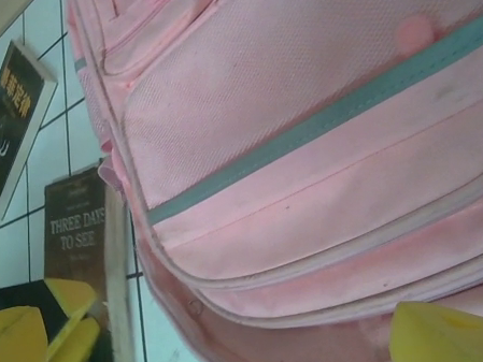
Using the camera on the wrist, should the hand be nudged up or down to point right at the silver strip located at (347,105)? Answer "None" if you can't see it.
up
